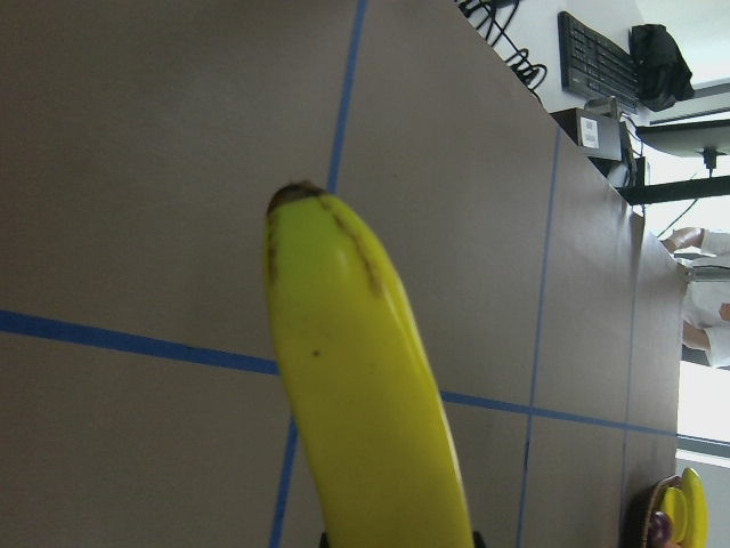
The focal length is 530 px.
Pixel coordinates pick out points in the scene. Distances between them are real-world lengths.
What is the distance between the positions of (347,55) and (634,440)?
3.001 feet

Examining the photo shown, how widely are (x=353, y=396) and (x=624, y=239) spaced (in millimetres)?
966

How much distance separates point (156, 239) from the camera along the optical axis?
1.038ft

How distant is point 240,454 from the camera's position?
359 mm

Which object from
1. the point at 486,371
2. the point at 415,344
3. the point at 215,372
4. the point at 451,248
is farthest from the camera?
the point at 486,371

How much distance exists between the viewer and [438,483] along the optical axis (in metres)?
0.13

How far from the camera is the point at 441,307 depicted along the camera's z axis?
0.54 meters

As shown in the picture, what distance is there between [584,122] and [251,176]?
77.2cm

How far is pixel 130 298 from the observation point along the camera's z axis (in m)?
0.30

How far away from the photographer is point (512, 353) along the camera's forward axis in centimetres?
64.5

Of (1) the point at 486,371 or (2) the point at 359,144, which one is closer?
(2) the point at 359,144

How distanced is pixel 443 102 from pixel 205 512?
423 millimetres

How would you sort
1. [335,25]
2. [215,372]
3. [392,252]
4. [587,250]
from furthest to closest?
[587,250] → [392,252] → [335,25] → [215,372]

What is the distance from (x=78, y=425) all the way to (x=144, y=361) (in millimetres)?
47

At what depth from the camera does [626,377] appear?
0.97 metres

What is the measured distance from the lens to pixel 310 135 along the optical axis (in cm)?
40.6

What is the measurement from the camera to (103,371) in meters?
0.29

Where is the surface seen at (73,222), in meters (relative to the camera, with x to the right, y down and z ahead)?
(-0.156, -0.029, 0.283)

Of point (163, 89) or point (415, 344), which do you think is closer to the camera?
point (415, 344)

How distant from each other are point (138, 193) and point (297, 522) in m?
0.26

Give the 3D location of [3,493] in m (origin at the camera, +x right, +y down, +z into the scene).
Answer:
(-0.178, 0.107, 0.259)

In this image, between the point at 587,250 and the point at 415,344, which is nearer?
the point at 415,344

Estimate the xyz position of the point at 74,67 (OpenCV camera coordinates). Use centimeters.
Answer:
(-15.6, -11.2, 28.3)
